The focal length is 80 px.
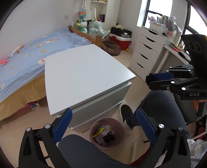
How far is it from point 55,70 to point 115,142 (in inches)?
21.82

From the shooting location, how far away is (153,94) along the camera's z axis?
0.265m

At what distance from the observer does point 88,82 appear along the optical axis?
0.887 feet

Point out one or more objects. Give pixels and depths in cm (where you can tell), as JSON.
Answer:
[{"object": "pink trash bin", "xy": [107, 133], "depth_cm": 53.4}, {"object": "yellow hair clip", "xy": [98, 134], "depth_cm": 51.8}, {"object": "blue bed", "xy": [26, 54]}, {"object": "white table", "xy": [82, 75], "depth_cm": 28.9}]

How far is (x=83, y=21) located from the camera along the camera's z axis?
2.972ft

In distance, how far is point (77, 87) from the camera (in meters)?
0.250

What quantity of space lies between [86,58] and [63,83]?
179mm

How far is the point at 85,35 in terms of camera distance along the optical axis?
0.644m

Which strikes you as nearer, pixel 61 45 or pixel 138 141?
pixel 138 141

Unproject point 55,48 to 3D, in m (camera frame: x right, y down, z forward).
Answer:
(-0.486, -0.391, 0.614)

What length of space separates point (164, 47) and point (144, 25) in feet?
3.823

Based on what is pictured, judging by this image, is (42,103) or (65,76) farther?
(42,103)

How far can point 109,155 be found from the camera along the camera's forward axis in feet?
1.516

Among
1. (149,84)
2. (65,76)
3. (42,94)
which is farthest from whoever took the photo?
(42,94)

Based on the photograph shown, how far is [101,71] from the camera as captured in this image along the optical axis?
1.024 feet

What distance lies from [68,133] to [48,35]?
1.512m

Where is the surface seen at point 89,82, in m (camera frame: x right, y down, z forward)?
(-0.051, -0.016, 0.268)

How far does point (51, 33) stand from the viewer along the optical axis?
94.3 cm
